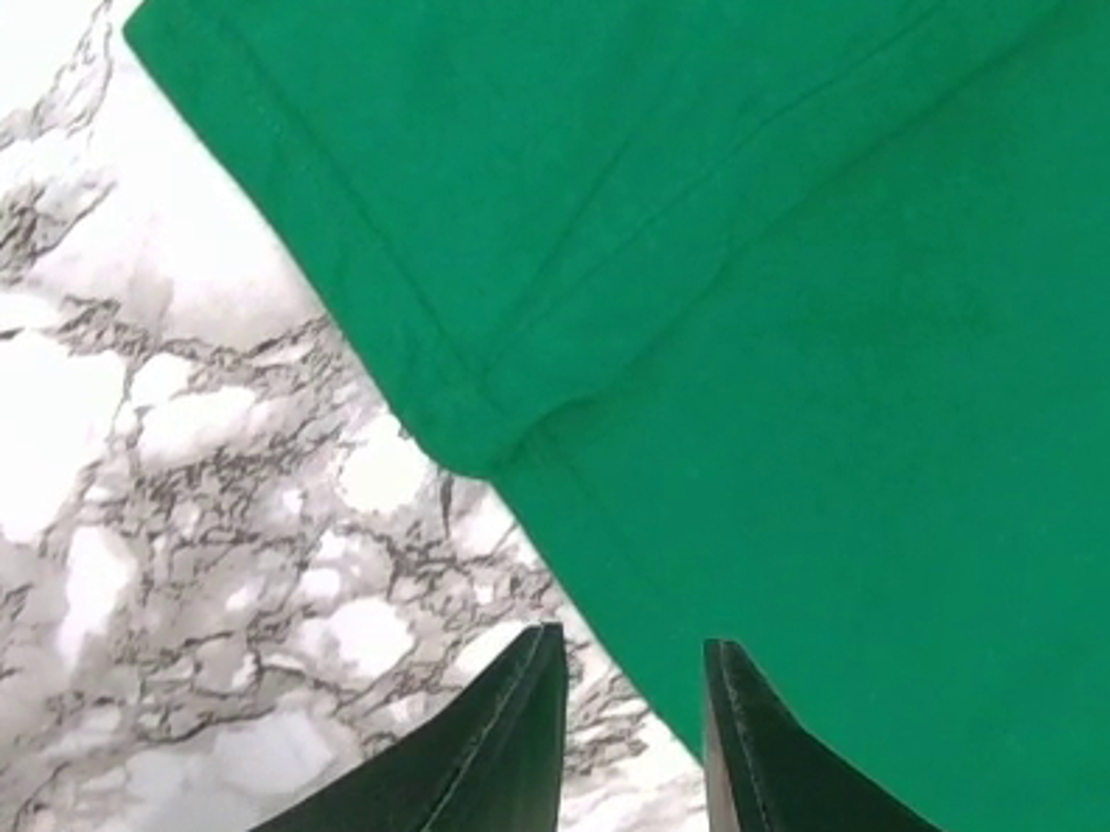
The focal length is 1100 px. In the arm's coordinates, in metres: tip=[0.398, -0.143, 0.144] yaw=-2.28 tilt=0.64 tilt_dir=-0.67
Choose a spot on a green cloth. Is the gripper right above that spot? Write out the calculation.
Green cloth: at (974, 273)
Where the gripper would land: (663, 482)
Gap right in the image ≈ 0.073 m
Gap up in the image ≈ 0.050 m
Image right, in the arm's axes = (cos(yaw), sin(yaw)) = (cos(-2.28), sin(-2.28)) = (-0.651, -0.759)
Image up, in the arm's axes = (-sin(yaw), cos(yaw)) = (0.759, -0.651)
Move = gap right × image right + gap up × image up = 0.073 × (-0.651, -0.759) + 0.050 × (0.759, -0.651) = (-0.010, -0.088) m
New position = tip + move = (0.398, -0.143) + (-0.010, -0.088) = (0.388, -0.231) m
Distance to move = √((-0.010)² + (-0.088)²) = 0.089 m
Lined up (within 0.02 m)? 0.089 ≥ 0.02, so no
